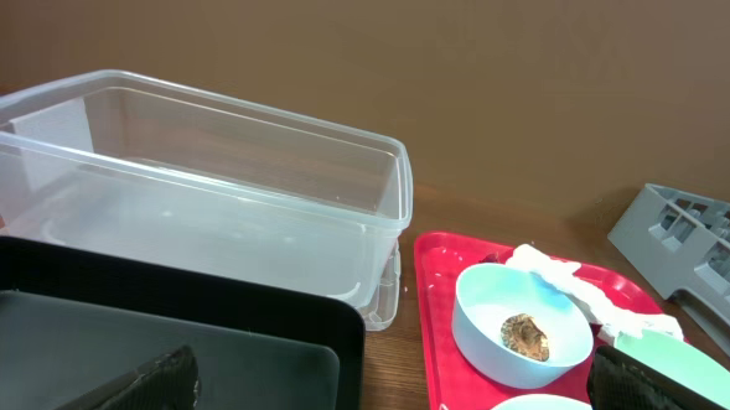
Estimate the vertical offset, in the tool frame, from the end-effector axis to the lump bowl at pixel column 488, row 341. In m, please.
down: 0.135 meters

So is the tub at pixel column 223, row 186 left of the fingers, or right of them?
left

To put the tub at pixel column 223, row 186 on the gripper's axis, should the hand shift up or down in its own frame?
down

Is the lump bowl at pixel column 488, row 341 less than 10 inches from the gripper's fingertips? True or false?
true

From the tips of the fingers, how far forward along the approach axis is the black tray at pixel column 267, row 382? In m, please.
0.123 meters

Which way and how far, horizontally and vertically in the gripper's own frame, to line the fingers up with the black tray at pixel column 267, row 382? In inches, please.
left: 3.4 inches, down: 5.5 inches

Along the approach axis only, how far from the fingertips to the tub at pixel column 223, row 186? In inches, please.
7.2 inches

